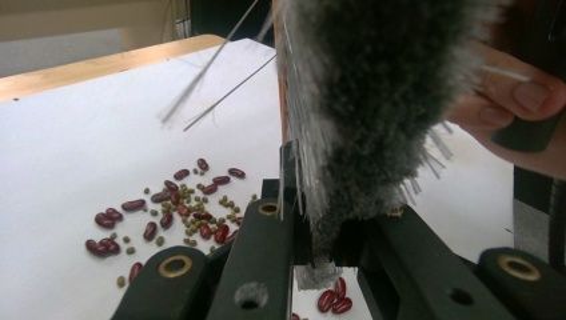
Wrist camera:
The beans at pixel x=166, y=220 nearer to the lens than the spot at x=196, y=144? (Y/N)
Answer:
Y
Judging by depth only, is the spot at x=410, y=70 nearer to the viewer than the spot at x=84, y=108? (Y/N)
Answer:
Y
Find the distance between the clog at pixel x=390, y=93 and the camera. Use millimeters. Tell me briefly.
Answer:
I can't tell, because I don't see any clog.
